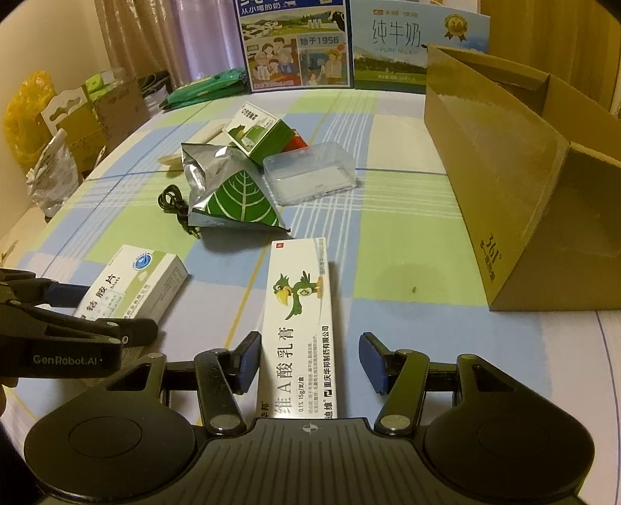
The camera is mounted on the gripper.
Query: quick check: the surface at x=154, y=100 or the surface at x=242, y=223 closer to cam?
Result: the surface at x=242, y=223
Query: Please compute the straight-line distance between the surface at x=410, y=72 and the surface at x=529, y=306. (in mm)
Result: 502 mm
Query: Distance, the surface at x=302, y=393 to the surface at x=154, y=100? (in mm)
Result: 1633 mm
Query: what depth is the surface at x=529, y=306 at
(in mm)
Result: 166 mm
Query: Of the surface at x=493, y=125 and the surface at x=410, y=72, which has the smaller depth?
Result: the surface at x=493, y=125
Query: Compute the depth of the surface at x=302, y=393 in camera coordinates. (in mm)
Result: 118 mm
